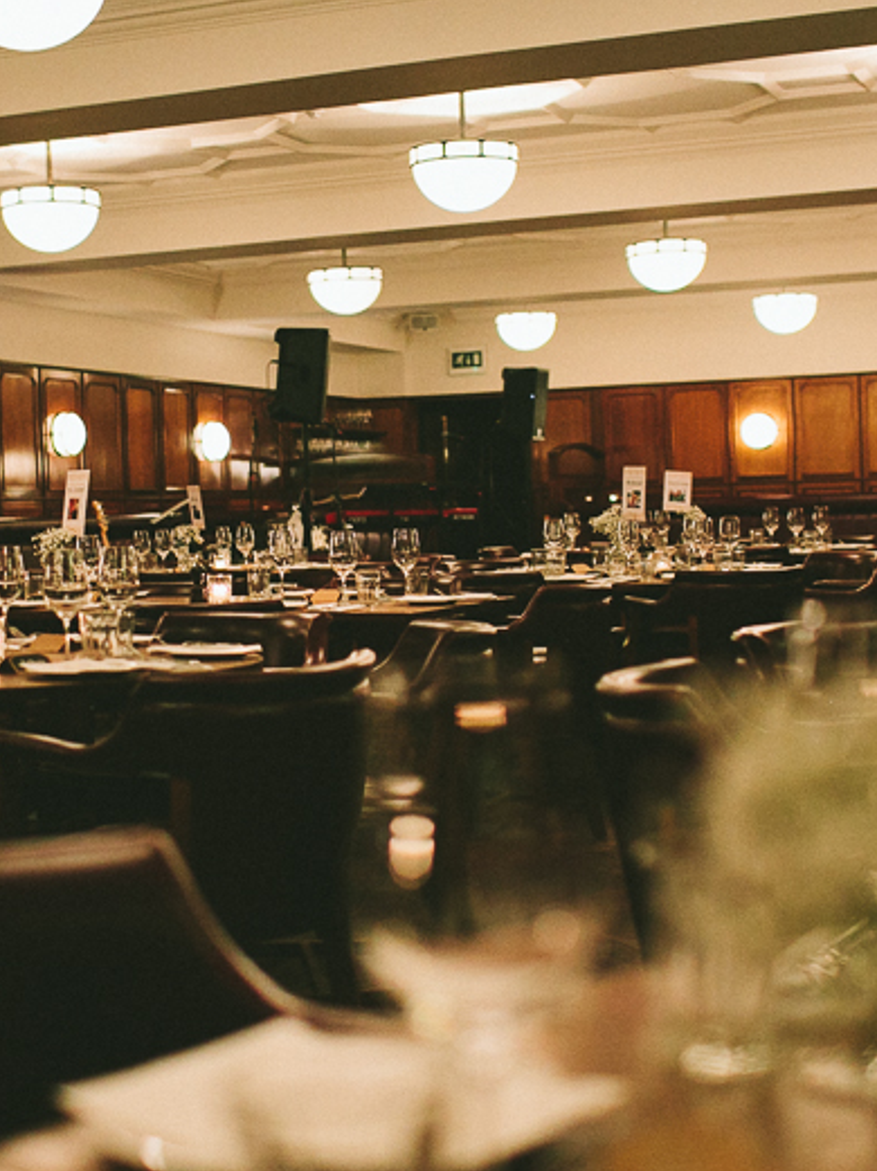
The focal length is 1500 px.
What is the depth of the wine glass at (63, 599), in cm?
545.9
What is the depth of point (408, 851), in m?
0.874
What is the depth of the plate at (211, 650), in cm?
427.7
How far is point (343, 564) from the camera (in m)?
7.604
